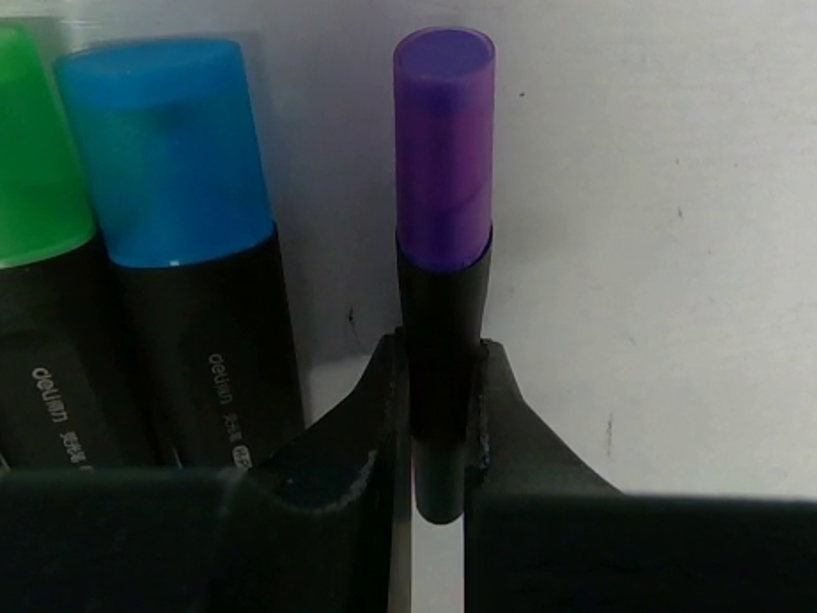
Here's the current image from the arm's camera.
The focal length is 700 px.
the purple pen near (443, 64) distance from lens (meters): 0.100
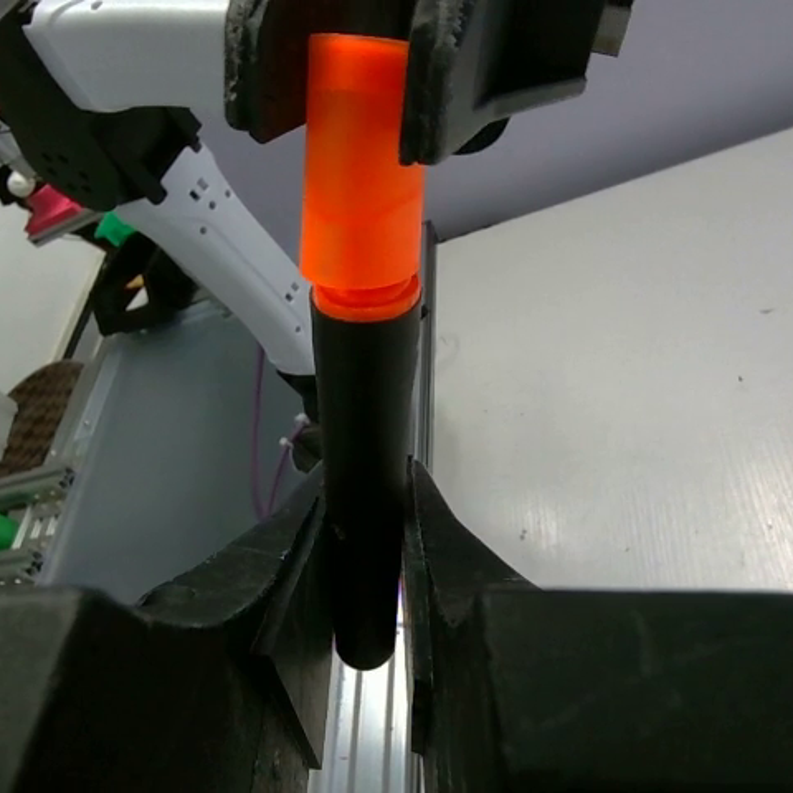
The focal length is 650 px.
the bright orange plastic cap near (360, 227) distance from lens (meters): 0.084
